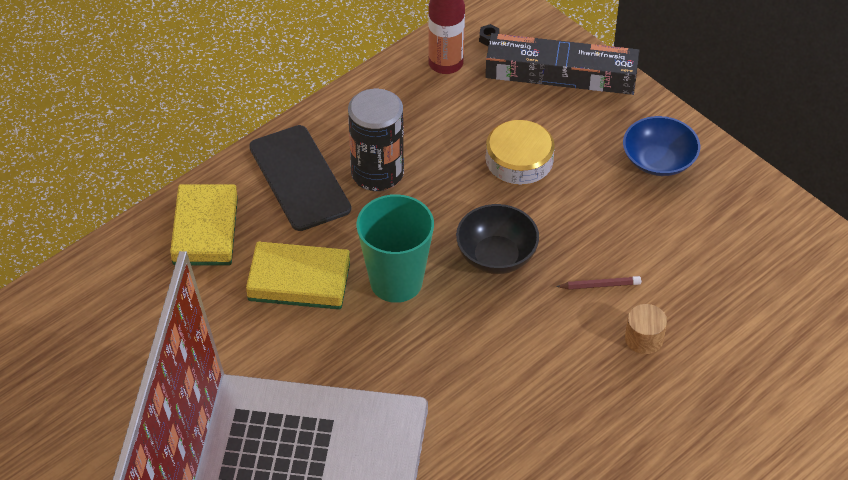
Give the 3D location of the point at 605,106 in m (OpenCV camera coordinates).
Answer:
(0.234, -0.172, 2.289)

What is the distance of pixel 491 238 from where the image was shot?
7.033ft

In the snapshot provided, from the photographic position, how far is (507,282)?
210.6 cm

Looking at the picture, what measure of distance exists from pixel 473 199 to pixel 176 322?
0.505m

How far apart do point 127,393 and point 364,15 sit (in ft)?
5.928

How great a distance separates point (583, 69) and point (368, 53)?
1376 millimetres

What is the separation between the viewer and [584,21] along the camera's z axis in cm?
367.0

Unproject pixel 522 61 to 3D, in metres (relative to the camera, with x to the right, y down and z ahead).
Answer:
(0.127, -0.230, 2.289)

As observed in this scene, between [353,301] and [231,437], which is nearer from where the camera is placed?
[231,437]

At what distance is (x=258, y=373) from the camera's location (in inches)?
79.61

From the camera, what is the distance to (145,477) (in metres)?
1.740

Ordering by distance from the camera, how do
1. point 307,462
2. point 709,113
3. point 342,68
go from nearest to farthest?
point 307,462 < point 709,113 < point 342,68

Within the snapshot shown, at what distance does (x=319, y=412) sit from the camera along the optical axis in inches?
77.72

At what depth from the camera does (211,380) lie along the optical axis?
1.957 meters

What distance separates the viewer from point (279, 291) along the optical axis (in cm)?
206.7

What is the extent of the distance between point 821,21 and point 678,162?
0.352m

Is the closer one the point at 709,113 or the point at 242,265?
the point at 242,265

